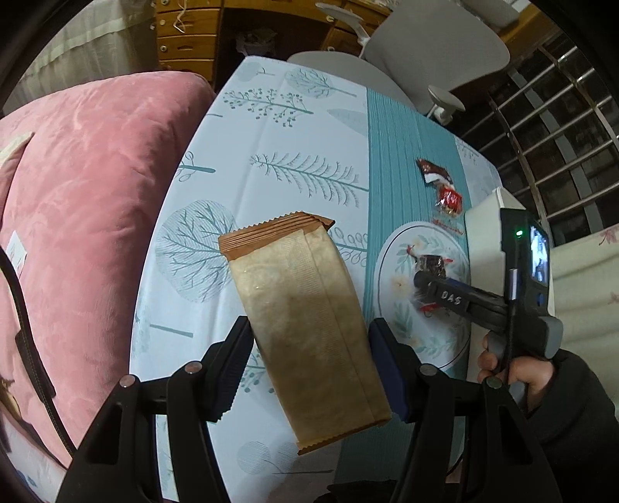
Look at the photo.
The nearer to the camera, of point (x=370, y=201) and point (x=330, y=378), is point (x=330, y=378).
The estimated depth of point (x=236, y=440) from the camera is 17.5 cm.
The estimated depth of point (x=382, y=354) from the camera is 9.4 cm.
Comparing point (x=452, y=267) with point (x=275, y=445), the object at greater depth is point (x=452, y=267).
